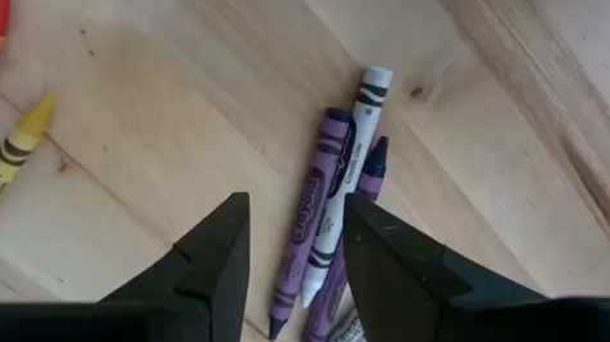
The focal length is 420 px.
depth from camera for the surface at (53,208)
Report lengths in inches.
5.3
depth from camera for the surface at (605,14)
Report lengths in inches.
5.8
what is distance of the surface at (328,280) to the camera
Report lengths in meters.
0.160
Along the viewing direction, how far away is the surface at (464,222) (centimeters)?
16.9
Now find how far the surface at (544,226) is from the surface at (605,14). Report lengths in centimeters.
8.0
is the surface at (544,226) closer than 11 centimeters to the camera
no
